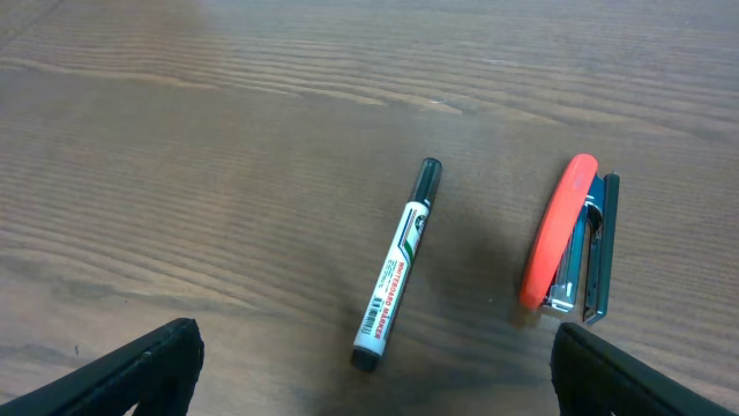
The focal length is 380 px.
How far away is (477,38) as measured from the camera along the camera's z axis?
0.340 m

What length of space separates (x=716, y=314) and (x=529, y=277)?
0.322ft

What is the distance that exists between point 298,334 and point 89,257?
15.9cm

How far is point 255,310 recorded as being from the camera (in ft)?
0.716

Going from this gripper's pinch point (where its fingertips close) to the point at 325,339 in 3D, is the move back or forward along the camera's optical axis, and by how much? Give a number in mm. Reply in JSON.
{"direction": "forward", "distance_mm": 111}

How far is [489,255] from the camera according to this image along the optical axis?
0.224 metres

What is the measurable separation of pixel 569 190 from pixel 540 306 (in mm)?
70

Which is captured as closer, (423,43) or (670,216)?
(670,216)

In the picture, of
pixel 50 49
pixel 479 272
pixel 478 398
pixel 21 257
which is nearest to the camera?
pixel 478 398

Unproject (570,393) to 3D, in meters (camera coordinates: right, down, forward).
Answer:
(0.045, 0.042, 0.085)

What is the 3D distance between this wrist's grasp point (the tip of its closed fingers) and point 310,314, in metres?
0.127

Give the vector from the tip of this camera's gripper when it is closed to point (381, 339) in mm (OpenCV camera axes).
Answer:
(6, 33, 95)

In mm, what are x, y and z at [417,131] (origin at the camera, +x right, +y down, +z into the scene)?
(34, -58, 284)

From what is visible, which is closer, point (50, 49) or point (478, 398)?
point (478, 398)

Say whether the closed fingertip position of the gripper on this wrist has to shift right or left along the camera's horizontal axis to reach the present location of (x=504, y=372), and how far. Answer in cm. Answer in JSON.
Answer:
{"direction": "right", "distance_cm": 6.7}

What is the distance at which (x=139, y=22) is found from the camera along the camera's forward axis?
41.4 centimetres

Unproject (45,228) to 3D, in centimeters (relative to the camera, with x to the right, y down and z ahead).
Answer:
(-23.5, 1.4, 26.6)

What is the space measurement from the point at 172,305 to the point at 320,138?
153 mm

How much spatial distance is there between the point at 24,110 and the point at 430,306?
0.405 m

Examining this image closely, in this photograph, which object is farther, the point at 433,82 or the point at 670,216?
the point at 433,82

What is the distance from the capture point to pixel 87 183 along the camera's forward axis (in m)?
0.286

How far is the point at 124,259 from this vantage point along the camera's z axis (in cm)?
24.5

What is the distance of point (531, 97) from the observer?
0.294 m

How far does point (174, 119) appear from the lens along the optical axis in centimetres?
31.7

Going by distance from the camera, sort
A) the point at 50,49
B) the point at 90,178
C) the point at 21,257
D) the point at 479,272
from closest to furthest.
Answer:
1. the point at 479,272
2. the point at 21,257
3. the point at 90,178
4. the point at 50,49

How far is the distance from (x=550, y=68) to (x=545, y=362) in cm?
23.6

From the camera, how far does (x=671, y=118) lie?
0.882 feet
